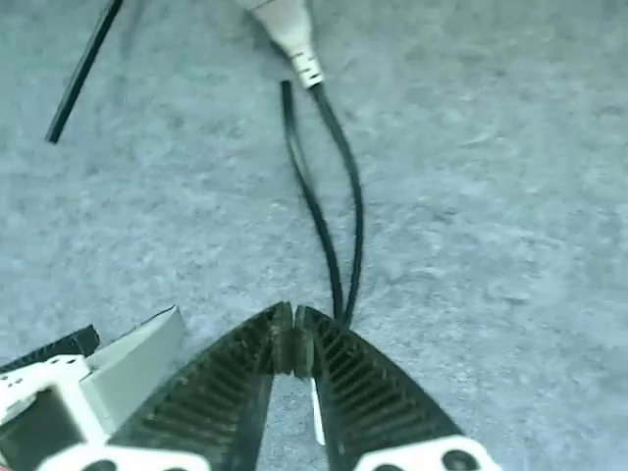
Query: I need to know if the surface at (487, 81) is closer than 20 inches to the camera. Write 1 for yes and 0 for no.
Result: 1
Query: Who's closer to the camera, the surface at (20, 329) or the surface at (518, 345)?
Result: surface at (518, 345)
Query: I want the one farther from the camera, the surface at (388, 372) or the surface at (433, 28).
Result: surface at (433, 28)
